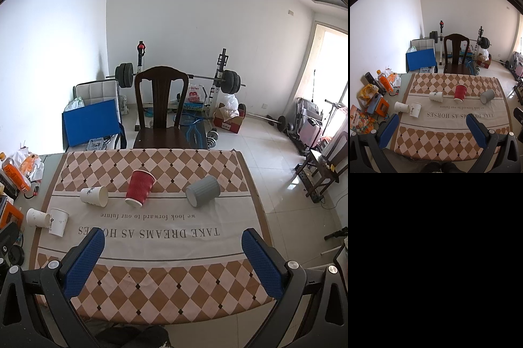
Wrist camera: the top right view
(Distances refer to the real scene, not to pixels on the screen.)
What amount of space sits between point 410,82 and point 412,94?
0.468ft

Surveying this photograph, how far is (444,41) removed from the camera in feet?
3.794

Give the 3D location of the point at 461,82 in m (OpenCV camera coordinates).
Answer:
(0.213, -0.033, 0.686)

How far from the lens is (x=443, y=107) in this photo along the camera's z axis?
1.796 feet

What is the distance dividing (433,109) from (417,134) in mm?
198

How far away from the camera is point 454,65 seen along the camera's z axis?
1.418 m

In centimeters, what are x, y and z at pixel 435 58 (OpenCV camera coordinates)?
(-1.5, -45.7, 129.8)

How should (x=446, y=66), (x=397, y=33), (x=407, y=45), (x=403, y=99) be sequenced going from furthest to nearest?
(x=446, y=66), (x=407, y=45), (x=397, y=33), (x=403, y=99)

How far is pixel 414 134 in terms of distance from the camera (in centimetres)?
42.7

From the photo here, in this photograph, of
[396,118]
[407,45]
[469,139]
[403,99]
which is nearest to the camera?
[396,118]

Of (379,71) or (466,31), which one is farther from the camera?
(466,31)

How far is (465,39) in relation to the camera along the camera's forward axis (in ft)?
3.593

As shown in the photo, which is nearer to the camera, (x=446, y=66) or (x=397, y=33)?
(x=397, y=33)

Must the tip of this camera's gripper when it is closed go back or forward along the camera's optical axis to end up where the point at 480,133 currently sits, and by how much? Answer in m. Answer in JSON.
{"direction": "back", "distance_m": 0.056}

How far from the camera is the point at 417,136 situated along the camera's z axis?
1.379 feet

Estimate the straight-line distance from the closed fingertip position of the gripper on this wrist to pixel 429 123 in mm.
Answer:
399

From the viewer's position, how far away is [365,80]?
1.489 ft

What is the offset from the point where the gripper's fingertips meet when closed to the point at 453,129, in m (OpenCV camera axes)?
(0.116, 0.221, 0.318)

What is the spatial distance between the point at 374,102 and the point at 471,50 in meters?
2.245

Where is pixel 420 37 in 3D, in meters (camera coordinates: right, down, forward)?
(-0.379, -1.194, 1.683)

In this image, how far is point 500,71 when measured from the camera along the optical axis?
1.941m

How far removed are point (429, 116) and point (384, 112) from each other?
0.337 m

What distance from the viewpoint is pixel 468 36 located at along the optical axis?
1899 mm

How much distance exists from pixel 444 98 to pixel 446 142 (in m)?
0.308

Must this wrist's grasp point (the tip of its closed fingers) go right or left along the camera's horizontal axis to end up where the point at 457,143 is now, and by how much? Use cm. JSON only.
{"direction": "right", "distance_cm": 13.4}

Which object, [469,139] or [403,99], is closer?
[469,139]

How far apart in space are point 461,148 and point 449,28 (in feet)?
7.922
